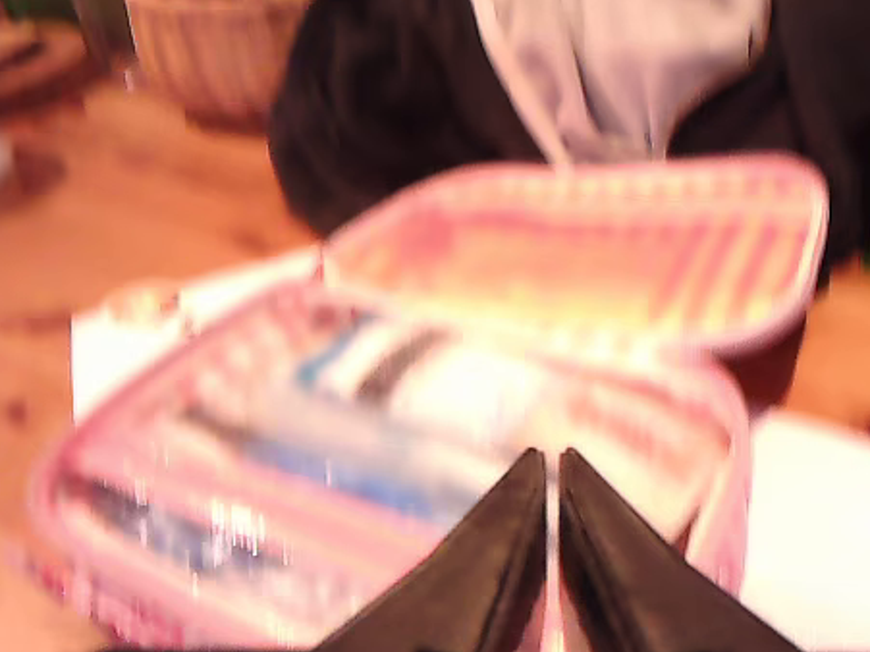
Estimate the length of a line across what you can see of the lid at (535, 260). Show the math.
Real size ≈ 24.4 cm
Opposite edges: (335, 268), (820, 251)
Size in the image = sqrt((820 - 335)^2 + (268 - 251)^2) = 485 px
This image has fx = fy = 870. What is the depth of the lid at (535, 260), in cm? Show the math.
Depth = focal length * real size / size in the image = 870 * 24.4 / 485 = 43.8 cm
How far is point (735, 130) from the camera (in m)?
0.54
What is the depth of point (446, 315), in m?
0.41
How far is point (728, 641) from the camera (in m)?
0.08
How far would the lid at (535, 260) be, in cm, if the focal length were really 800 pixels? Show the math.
Depth = focal length * real size / size in the image = 800 * 24.4 / 485 = 40.2 cm
